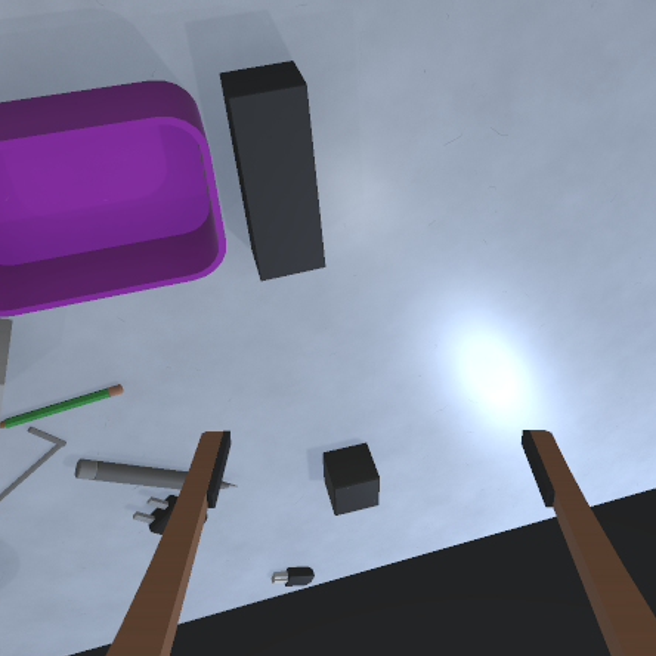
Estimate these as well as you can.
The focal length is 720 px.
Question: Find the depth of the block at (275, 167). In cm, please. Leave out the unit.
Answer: 42.9

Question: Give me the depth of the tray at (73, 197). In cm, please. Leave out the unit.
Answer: 44.6

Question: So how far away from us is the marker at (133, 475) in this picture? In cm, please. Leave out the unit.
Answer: 60.9

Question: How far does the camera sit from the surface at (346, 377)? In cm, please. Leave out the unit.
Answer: 61.7

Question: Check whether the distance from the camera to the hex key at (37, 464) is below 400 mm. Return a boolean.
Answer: false

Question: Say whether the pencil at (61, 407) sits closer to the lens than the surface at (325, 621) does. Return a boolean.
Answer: true

